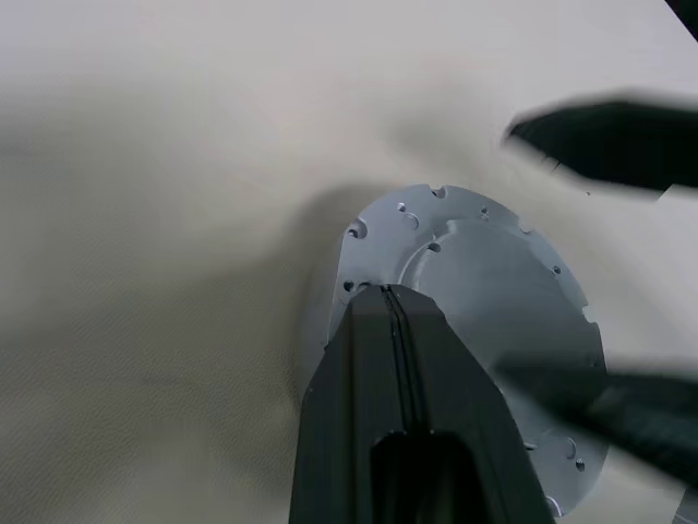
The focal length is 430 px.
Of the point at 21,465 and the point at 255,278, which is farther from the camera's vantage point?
the point at 255,278

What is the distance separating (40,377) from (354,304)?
2.78 inches

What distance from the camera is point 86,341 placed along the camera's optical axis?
0.099 meters

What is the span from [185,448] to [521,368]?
0.083 m

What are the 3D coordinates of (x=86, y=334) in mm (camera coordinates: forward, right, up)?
(99, -61, -16)

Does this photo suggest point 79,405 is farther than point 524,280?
No

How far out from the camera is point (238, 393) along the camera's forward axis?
10.9 cm

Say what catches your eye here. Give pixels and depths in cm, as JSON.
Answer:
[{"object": "lid", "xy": [481, 326], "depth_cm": 11.6}]

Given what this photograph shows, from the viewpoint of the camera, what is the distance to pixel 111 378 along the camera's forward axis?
3.87 inches

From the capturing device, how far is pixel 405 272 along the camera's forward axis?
114 mm

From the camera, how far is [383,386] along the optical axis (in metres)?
0.061

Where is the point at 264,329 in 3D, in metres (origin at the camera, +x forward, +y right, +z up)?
(0.119, -0.023, -0.018)

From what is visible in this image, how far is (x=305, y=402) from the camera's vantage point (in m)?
0.062

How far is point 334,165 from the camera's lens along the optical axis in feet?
0.498

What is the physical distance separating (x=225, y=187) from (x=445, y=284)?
0.070m

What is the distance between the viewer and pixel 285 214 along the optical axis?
135mm
